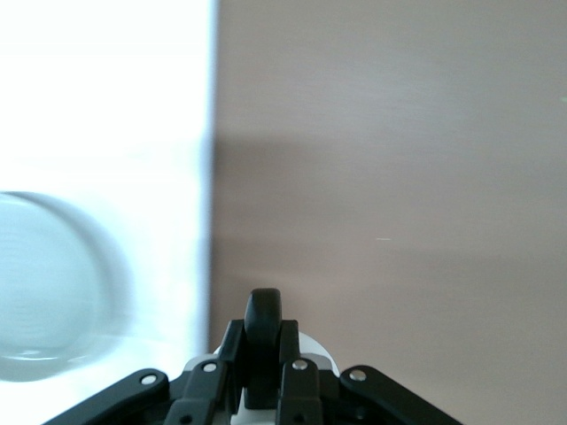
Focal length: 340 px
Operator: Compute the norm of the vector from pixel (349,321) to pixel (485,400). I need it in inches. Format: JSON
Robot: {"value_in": 6.2}
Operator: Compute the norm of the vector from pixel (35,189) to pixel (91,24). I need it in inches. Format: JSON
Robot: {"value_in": 5.7}
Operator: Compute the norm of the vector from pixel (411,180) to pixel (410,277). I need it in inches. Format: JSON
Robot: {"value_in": 3.4}
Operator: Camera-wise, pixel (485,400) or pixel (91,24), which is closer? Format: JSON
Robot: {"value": "pixel (91,24)"}
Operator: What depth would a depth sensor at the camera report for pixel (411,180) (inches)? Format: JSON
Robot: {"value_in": 11.0}
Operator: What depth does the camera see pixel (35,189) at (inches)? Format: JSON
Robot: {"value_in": 11.6}
